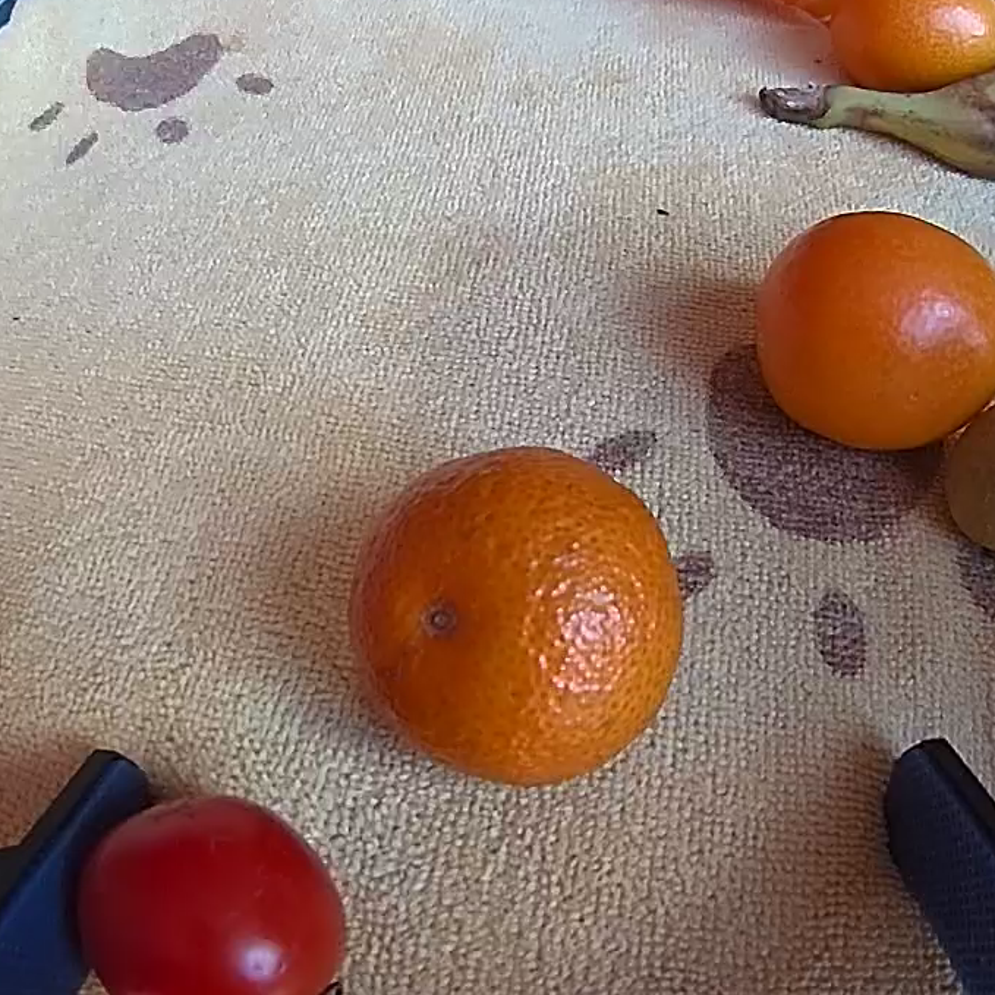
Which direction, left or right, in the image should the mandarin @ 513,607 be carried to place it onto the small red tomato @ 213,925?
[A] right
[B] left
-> B
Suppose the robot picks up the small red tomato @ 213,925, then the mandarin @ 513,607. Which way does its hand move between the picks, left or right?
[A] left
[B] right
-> B
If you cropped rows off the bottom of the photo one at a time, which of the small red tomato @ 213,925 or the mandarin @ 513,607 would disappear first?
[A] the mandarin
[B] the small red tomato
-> B
